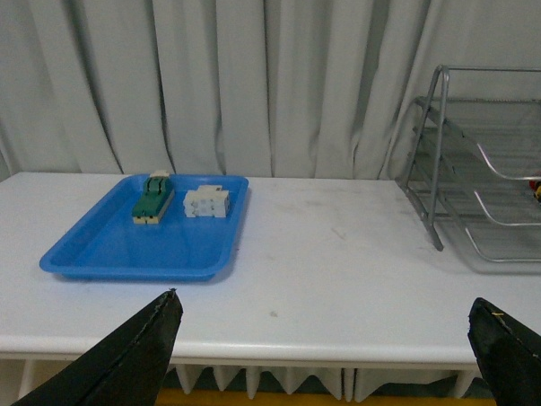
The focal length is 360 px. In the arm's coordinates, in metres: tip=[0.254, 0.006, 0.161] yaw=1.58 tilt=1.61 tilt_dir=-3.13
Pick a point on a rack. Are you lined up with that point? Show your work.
Rack: pixel (477, 154)
Going straight down, the gripper lands: below the image
Error right in the image ~ 0.243 m
Error up in the image ~ 0.369 m
Image right, in the arm's axes = (cos(yaw), sin(yaw)) = (cos(1.58), sin(1.58)) = (-0.009, 1.000)
Image up, in the arm's axes = (-sin(yaw), cos(yaw)) = (-1.000, -0.009)
Move = error right * image right + error up * image up = 0.243 * (-0.009, 1.000) + 0.369 * (-1.000, -0.009) = (-0.371, 0.240) m
Goal = tip + move = (0.254, 0.006) + (-0.371, 0.240) = (-0.117, 0.246) m
Distance to move = sqrt((-0.371)**2 + 0.240**2) = 0.442 m
Lined up (within 0.02 m)? 0.442 >= 0.02, so no
